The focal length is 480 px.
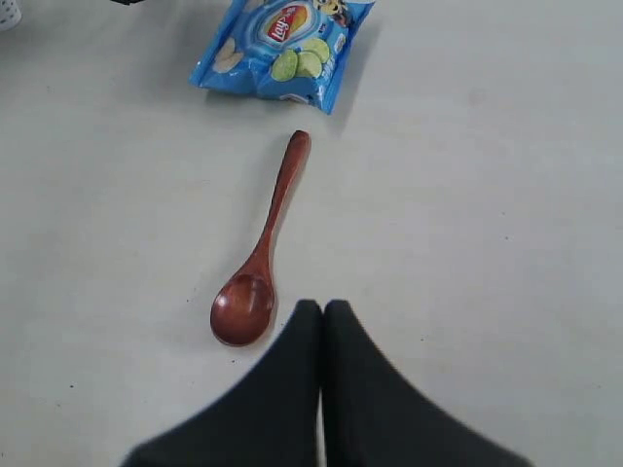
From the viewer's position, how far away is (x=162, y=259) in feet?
1.146

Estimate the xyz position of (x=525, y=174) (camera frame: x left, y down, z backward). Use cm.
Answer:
(-16.8, -3.2, -37.9)

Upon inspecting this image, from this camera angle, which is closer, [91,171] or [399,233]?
[399,233]

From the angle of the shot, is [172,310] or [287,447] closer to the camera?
[287,447]

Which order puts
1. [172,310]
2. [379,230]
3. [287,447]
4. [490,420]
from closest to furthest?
[287,447]
[490,420]
[172,310]
[379,230]

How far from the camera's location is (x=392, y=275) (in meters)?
0.342

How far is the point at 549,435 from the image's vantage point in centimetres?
29.5

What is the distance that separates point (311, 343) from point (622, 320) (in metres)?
0.318

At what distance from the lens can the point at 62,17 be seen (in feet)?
1.525

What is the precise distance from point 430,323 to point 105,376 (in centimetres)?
21.7

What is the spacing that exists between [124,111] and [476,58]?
31.4cm

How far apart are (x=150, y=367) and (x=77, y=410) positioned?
0.049 meters

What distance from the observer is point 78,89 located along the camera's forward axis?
42.3 cm

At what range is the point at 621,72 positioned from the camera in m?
0.426

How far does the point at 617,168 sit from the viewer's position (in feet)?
1.251

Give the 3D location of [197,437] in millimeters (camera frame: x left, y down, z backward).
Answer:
(14, 27, -59)

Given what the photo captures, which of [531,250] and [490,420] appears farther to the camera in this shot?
[531,250]

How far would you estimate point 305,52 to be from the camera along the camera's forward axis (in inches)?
14.84

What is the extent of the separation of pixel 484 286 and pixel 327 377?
0.269m

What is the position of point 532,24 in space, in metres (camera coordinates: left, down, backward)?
(-0.208, -0.178, -0.454)

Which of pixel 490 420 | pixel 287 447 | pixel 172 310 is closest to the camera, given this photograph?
pixel 287 447

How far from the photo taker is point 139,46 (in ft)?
1.465

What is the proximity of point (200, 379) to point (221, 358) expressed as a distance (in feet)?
0.060
